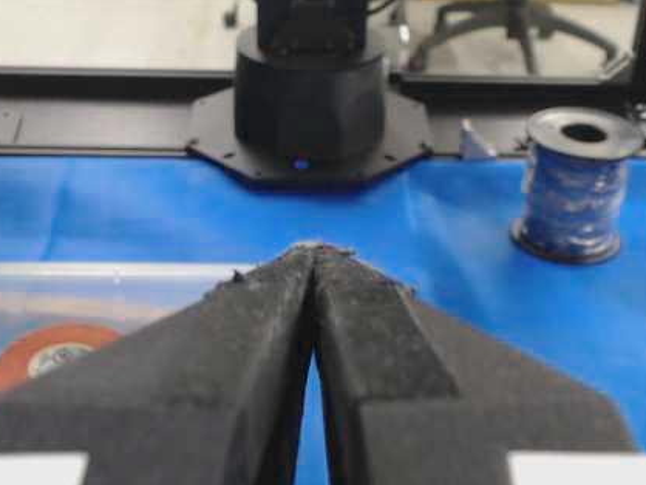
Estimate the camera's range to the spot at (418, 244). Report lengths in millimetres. It's roughly 660 mm from the lens.
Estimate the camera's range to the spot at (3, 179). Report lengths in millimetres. It's roughly 727 mm from the lens.
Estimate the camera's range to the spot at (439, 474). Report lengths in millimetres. It's roughly 87 mm from the lens.
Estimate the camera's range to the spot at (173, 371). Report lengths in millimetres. It's roughly 102 mm from the lens.
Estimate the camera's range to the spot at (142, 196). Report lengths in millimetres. It's roughly 710 mm from the lens.
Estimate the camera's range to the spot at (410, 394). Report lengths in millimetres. It's roughly 96 mm from the lens.
